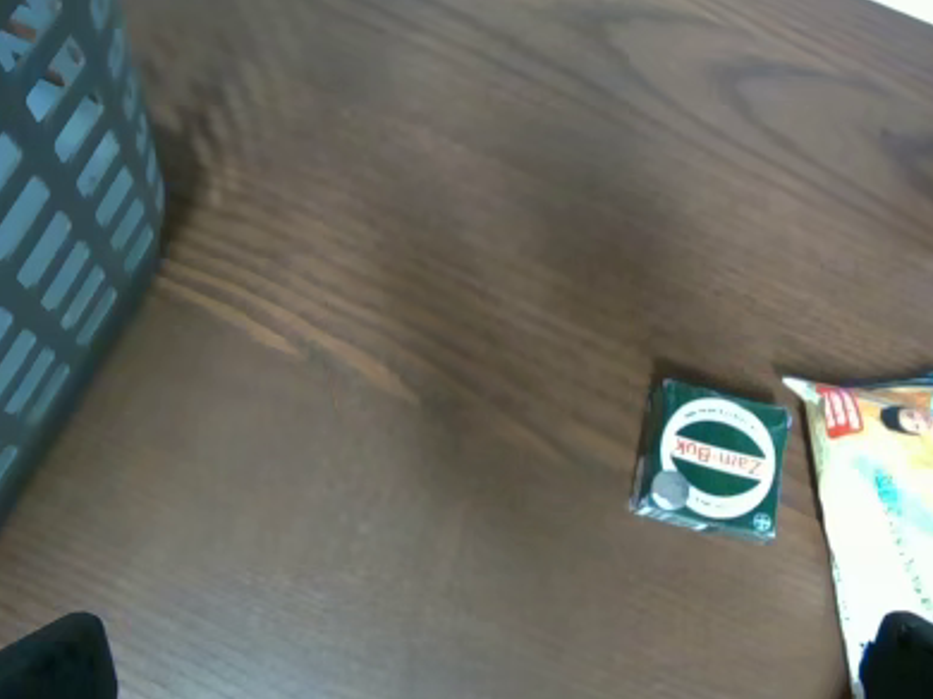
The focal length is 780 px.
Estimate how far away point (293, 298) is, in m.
0.385
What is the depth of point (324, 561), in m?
0.351
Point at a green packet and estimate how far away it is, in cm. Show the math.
Location: (711, 441)
Edges: (645, 447), (779, 472)
Apparent span = sqrt((779 - 645)^2 + (472 - 447)^2) = 136 px
Actual span ≈ 6.3 cm
Distance from the camera = focal length * actual span / apparent span = 780 * 6.3 / 136 = 36.1 cm
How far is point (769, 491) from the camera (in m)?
0.356
